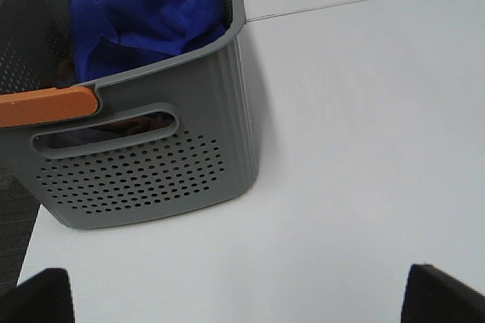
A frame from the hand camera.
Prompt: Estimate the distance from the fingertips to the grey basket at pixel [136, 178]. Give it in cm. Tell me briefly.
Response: I estimate 29.5 centimeters.

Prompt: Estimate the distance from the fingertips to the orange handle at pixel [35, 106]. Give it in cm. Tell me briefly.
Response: I estimate 25.5 centimeters.

